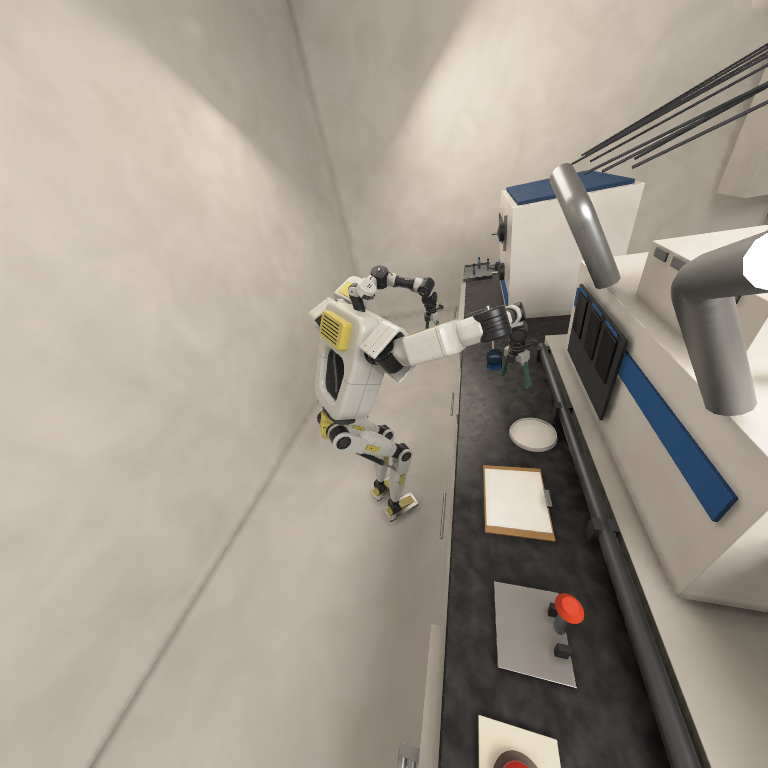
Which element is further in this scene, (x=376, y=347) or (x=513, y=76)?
(x=513, y=76)

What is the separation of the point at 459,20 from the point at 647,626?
431.9cm

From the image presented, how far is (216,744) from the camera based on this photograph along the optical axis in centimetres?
127.3

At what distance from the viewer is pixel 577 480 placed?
100.9 cm

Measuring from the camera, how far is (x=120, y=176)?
1.454 metres

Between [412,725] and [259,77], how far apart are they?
4317mm

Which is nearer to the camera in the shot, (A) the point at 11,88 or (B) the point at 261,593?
(A) the point at 11,88

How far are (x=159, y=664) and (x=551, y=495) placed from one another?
217.3 centimetres

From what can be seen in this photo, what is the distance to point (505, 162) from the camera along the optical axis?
3152 millimetres

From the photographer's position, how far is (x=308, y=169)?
10.195 ft

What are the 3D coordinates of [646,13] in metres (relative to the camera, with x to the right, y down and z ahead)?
(2.157, -3.044, 2.379)

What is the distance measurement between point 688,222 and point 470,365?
3.512 m

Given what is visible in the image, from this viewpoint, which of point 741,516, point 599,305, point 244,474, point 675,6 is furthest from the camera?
point 675,6

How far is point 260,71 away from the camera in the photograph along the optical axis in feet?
7.977

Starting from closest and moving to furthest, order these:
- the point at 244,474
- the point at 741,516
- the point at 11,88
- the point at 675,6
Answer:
the point at 741,516, the point at 11,88, the point at 244,474, the point at 675,6

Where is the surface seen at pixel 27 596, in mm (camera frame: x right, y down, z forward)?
(-1391, 829, 1130)

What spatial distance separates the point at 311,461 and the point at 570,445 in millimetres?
1988

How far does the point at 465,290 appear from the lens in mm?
2716

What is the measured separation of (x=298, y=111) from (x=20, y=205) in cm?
281.5

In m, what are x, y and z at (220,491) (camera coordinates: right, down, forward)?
(-1.117, 0.734, 1.978)

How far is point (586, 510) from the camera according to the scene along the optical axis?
0.925 metres

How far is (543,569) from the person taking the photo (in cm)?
82.5

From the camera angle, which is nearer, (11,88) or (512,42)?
(11,88)
